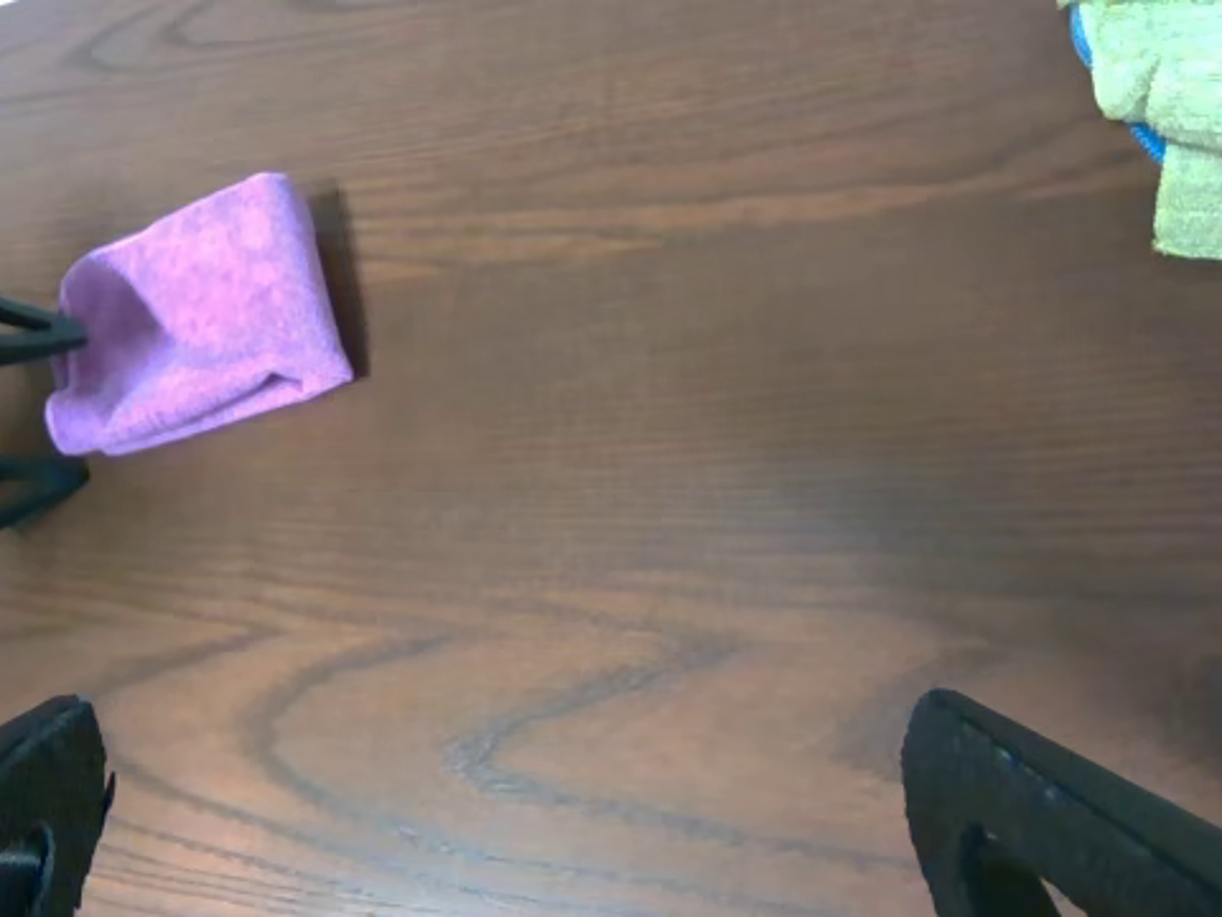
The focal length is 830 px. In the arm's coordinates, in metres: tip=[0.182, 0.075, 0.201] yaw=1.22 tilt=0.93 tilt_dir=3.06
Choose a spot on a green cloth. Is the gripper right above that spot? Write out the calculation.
Green cloth: at (1202, 62)
Spot straight below the gripper: (709, 826)
Gap right in the image: about 0.198 m
Gap up in the image: about 0.240 m
Image right, in the arm's axes = (cos(yaw), sin(yaw)) = (cos(1.22), sin(1.22)) = (0.344, 0.939)
Image up, in the arm's axes = (-sin(yaw), cos(yaw)) = (-0.939, 0.344)
Move = gap right * image right + gap up * image up = 0.198 * (0.344, 0.939) + 0.240 * (-0.939, 0.344) = (-0.157, 0.268) m
Target = tip + move = (0.182, 0.075) + (-0.157, 0.268) = (0.025, 0.343) m
Distance to move = sqrt((-0.157)^2 + 0.268^2) = 0.311 m
Lined up (within 0.02 m)? 0.311 >= 0.02, so no
